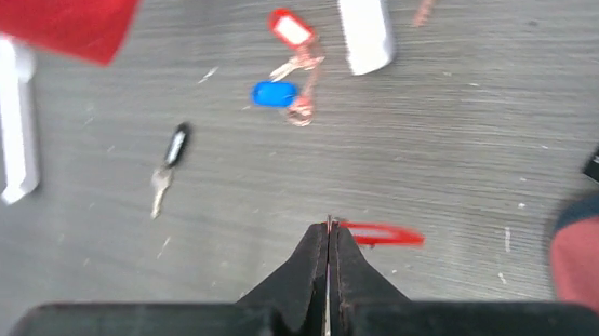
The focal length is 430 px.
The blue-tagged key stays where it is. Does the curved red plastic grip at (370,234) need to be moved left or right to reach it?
left
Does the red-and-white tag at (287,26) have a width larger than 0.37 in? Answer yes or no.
Yes
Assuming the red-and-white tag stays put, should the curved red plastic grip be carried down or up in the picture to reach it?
up
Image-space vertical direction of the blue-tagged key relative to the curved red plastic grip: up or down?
up
